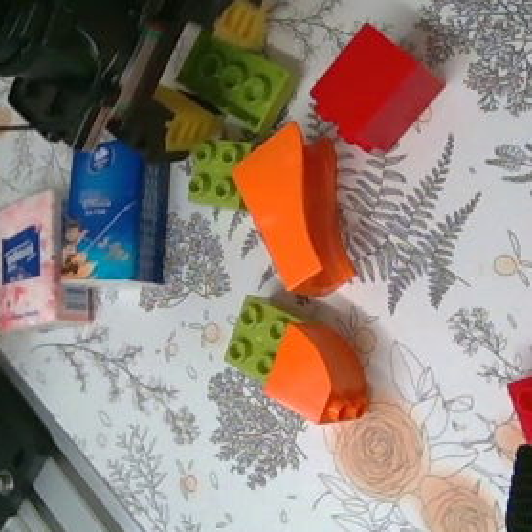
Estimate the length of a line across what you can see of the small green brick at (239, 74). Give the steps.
Real span ≈ 3.1 cm
Endpoints: (220, 108), (252, 53)
Span in pixels = √((252 - 220)² + (108 - 53)²) = 64 px
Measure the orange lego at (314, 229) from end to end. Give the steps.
Real span ≈ 6.9 cm
Endpoints: (271, 138), (340, 283)
Span in pixels = √((340 - 271)² + (283 - 138)²) = 161 px
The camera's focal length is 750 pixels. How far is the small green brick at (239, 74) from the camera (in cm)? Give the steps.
Depth = focal length × real span / span in pixels = 750 × 3.1 / 64 = 36.3 cm
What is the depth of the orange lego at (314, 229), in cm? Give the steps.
Depth = focal length × real span / span in pixels = 750 × 6.9 / 161 = 32.1 cm
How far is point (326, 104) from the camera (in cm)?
31.3
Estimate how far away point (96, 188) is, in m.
0.39
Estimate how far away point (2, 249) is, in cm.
42.5
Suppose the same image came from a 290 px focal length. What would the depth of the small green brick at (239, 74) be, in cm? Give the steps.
Depth = focal length × real span / span in pixels = 290 × 3.1 / 64 = 14.0 cm
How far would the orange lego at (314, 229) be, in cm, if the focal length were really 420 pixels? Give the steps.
Depth = focal length × real span / span in pixels = 420 × 6.9 / 161 = 18.0 cm
